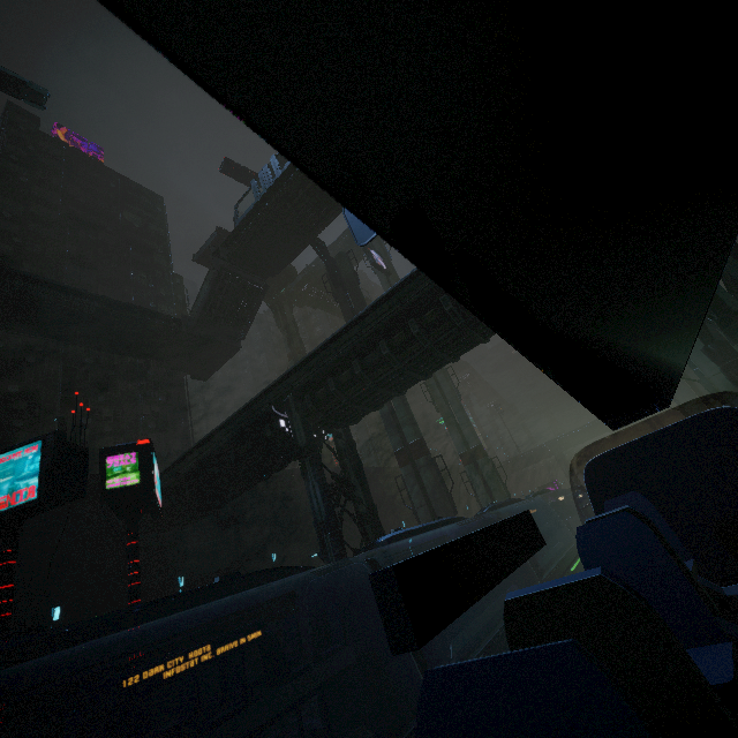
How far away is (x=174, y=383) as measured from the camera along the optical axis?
40.7 metres

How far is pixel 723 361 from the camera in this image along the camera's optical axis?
10.0 m

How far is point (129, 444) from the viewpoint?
32.0 ft

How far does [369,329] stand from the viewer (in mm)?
13617

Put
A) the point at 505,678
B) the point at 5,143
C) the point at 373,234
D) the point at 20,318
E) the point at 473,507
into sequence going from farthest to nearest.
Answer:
the point at 473,507 → the point at 5,143 → the point at 20,318 → the point at 373,234 → the point at 505,678

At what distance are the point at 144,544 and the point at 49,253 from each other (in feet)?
113

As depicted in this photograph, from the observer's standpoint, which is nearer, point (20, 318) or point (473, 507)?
point (20, 318)

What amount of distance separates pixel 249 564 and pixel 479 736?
28.0 meters

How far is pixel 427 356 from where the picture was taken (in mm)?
13406

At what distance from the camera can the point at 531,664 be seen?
659mm

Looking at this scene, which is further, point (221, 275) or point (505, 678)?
point (221, 275)

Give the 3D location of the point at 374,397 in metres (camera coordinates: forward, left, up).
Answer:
(14.86, -0.21, -1.14)

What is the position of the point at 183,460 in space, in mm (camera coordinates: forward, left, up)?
(18766, 9412, -4662)

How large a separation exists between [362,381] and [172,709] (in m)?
18.8

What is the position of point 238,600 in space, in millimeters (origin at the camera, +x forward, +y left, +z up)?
(22547, 7997, -14127)

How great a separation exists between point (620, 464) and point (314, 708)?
19298 mm

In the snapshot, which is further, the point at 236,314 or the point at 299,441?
the point at 236,314

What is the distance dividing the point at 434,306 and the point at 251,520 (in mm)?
21341

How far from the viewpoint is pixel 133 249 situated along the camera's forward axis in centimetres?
4441

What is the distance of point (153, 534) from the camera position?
20969 millimetres

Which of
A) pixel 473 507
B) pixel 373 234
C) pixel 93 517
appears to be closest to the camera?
pixel 373 234

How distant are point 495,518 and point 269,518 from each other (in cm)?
1849

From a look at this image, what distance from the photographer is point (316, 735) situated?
21.9 ft
